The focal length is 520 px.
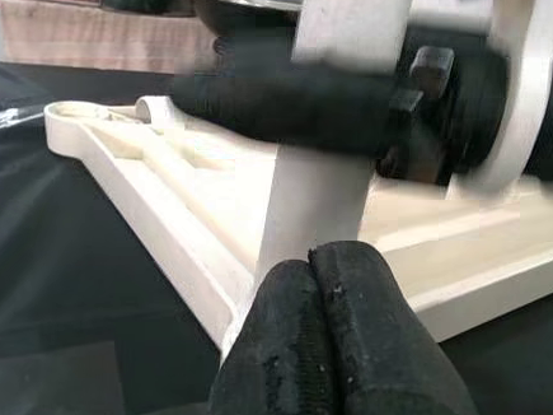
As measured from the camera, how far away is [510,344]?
28.9 centimetres

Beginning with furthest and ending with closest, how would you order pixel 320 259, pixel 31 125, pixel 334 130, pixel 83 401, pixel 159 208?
pixel 31 125 > pixel 159 208 > pixel 83 401 > pixel 334 130 > pixel 320 259

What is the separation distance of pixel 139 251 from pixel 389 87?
0.714ft

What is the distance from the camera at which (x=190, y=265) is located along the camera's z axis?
0.851 ft

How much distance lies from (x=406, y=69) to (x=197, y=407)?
159mm

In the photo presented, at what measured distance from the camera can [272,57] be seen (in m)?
0.139

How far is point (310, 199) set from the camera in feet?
0.504

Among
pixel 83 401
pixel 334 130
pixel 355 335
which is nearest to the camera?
pixel 355 335

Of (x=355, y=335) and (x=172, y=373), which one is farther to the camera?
(x=172, y=373)

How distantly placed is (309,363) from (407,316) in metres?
0.016

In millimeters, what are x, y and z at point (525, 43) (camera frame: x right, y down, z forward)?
(70, -46, 144)

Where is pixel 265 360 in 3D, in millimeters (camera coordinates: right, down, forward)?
(-1, 19, 63)

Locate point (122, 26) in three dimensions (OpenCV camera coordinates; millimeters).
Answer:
(-322, -379, 1089)

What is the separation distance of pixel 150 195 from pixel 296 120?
198 millimetres

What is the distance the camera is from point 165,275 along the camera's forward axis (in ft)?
0.970

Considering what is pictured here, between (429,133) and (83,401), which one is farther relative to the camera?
(83,401)

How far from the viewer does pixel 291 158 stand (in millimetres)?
152

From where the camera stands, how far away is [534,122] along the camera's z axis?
146mm

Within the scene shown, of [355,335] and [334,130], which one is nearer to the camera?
[355,335]

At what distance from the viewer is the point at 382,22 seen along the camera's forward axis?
5.37 inches

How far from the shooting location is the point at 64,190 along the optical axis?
36.9 centimetres

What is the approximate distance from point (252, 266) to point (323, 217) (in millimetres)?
112

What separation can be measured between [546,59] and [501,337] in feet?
0.645
